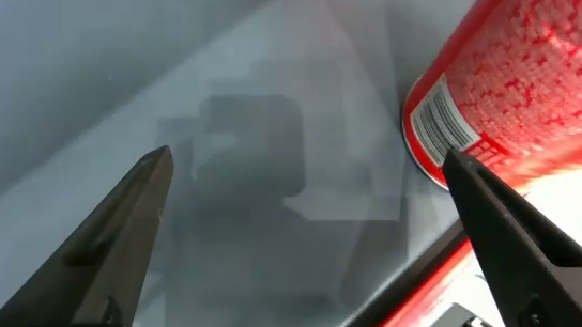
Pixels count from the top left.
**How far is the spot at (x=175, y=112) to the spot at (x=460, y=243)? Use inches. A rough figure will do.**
Straight line: 6in.

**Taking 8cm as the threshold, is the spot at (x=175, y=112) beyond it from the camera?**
Yep.

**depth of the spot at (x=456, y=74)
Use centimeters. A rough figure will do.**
It's roughly 11cm from the lens.

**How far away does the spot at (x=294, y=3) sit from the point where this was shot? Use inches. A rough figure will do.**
Depth: 7in.

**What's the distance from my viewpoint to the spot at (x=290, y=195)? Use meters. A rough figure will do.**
Depth: 0.16m.

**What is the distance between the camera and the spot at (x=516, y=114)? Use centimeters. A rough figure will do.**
I'd say 10cm.

